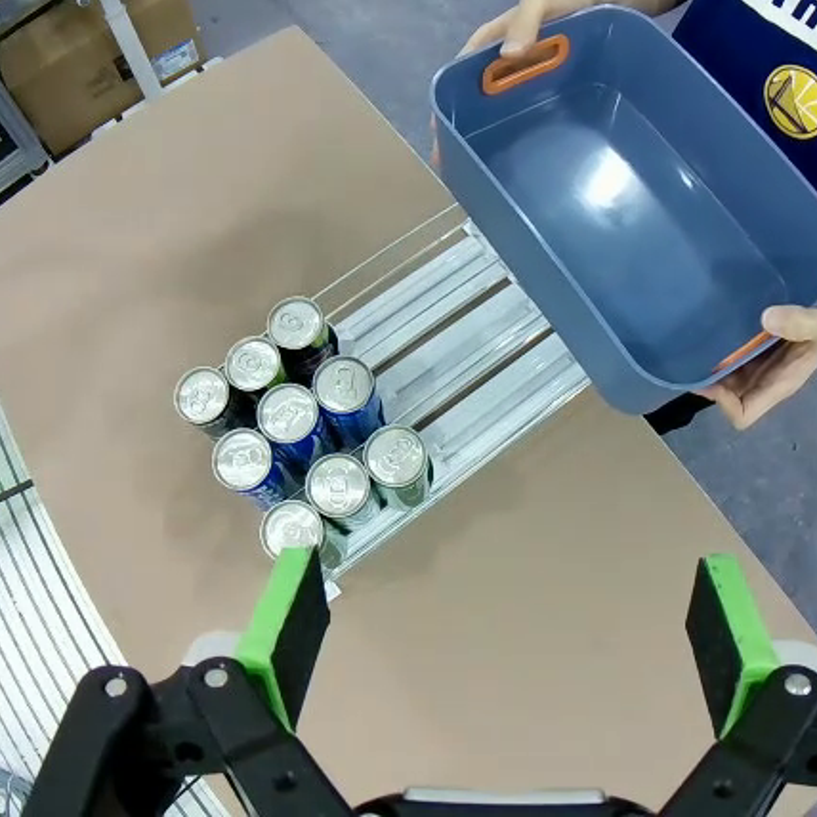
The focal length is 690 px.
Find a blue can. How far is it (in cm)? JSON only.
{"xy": [342, 386], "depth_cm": 56.3}
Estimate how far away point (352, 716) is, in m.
0.599
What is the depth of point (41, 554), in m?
0.741
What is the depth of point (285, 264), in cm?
75.2
